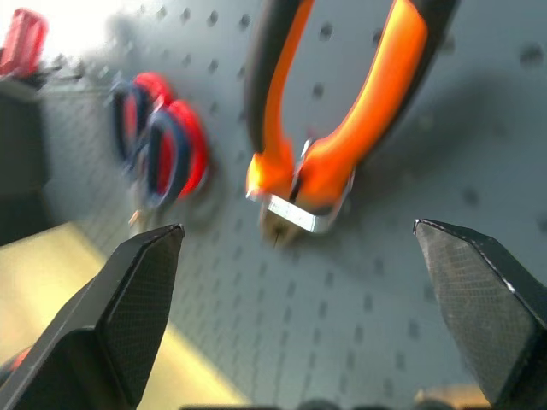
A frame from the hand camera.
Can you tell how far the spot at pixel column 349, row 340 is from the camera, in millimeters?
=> 213
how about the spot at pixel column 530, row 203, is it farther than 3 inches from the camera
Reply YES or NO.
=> YES.
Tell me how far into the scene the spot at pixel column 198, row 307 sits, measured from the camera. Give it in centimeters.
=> 33.9
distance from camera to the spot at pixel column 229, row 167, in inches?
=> 9.0
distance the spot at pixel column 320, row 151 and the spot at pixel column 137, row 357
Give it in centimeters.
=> 10.2
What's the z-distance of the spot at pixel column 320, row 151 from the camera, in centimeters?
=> 14.1
